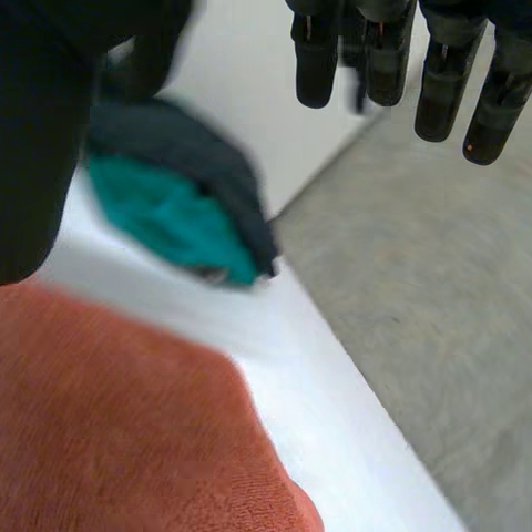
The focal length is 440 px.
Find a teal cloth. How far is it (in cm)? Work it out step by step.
Pixel: (149, 202)
Opposite edges: (89, 163), (257, 271)
Span in pixels = √((257 − 89)² + (271 − 163)²) = 200 px
Physical span ≈ 22.5 cm
Distance from the camera = focal length × physical span / span in pixels = 440 × 22.5 / 200 = 49.5 cm
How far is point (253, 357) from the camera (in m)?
0.458
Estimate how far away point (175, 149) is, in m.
0.506
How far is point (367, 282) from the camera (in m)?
0.775
